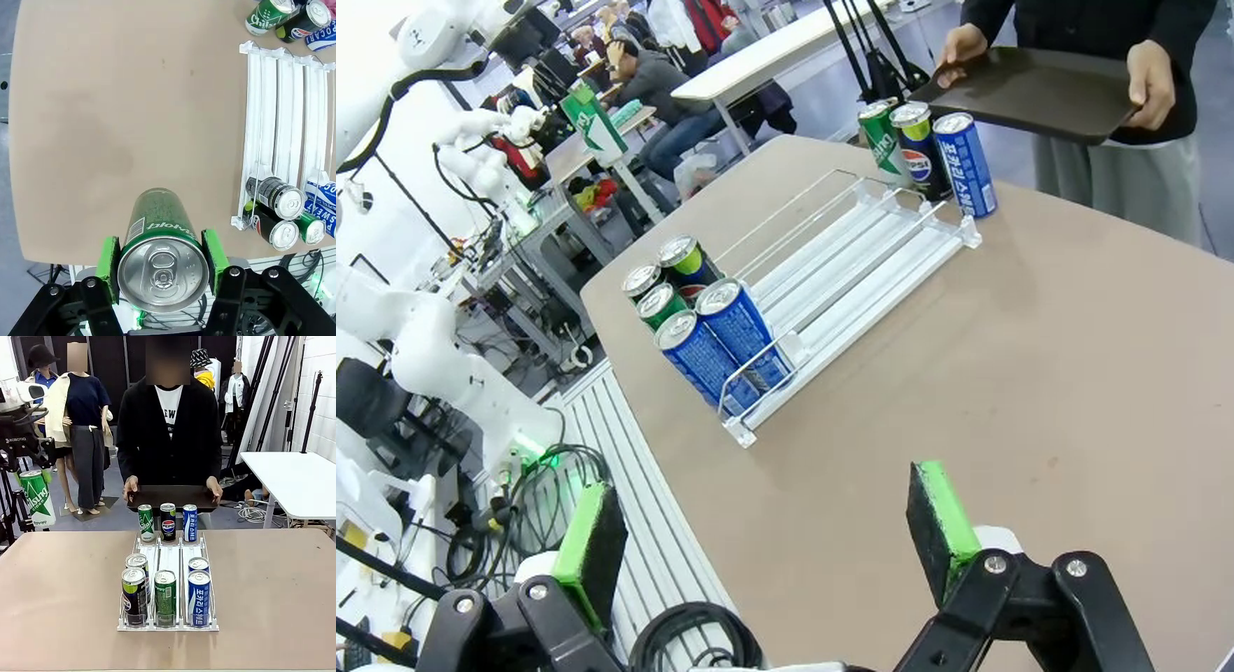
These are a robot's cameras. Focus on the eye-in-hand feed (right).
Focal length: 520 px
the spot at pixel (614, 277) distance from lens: 1.04 m.
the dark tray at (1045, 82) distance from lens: 0.67 m.
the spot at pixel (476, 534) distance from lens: 0.87 m.
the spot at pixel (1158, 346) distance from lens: 0.39 m.
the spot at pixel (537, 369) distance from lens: 2.84 m.
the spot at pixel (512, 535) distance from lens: 0.83 m.
